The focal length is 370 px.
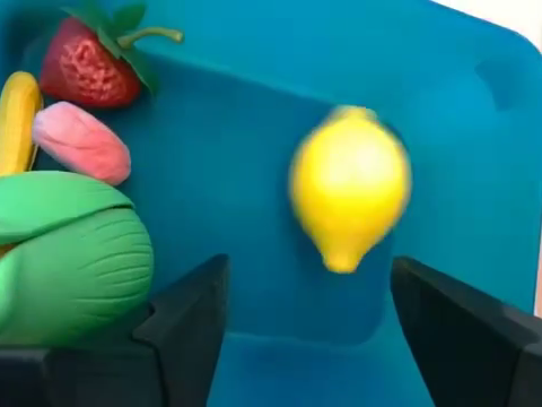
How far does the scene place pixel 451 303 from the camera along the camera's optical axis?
0.244ft

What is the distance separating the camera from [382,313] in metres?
0.166

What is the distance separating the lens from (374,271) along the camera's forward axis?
0.168 m

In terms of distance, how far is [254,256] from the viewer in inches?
6.03

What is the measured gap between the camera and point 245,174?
154 mm

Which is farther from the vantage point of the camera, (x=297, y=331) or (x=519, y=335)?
(x=297, y=331)

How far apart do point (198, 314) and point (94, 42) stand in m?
0.099

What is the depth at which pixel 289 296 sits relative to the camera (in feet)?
0.514

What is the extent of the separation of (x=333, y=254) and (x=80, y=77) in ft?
0.352

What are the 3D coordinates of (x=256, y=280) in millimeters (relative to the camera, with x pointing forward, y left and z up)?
(153, 6, -32)

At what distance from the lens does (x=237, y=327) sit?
149mm

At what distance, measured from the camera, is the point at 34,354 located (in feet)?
0.115

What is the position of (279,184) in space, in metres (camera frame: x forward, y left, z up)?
(0.157, -0.004, 0.008)

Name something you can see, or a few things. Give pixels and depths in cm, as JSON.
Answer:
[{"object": "yellow lemon", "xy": [349, 187], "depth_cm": 12.9}, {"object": "strawberry", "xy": [85, 66], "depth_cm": 12.2}]

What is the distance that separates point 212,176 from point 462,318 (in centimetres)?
10.6

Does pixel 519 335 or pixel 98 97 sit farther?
pixel 98 97

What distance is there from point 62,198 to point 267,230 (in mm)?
85

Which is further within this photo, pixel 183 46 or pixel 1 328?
pixel 183 46
